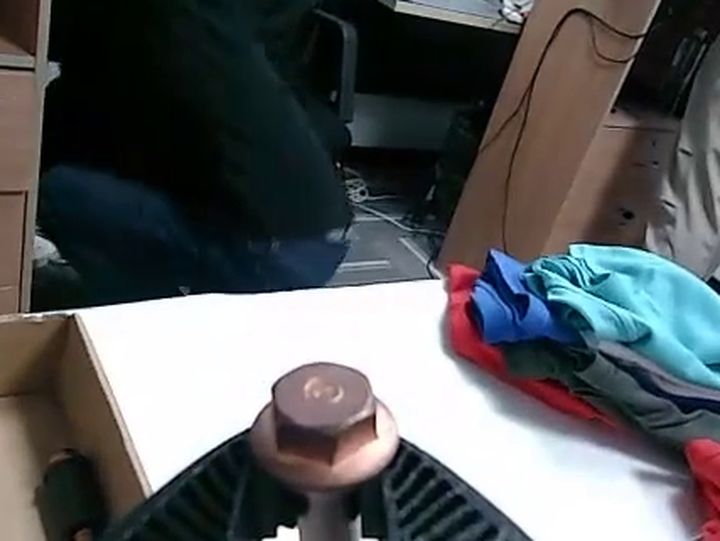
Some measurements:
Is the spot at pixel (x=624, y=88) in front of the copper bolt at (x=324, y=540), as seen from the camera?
no
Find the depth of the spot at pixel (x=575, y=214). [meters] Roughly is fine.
roughly 2.03 meters
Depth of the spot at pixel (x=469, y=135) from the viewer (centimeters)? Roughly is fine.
roughly 244 centimeters
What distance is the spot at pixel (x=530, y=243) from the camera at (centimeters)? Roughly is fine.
roughly 207 centimeters
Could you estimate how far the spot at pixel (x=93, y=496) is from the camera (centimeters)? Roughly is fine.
roughly 34 centimeters
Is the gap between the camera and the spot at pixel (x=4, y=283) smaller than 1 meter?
no
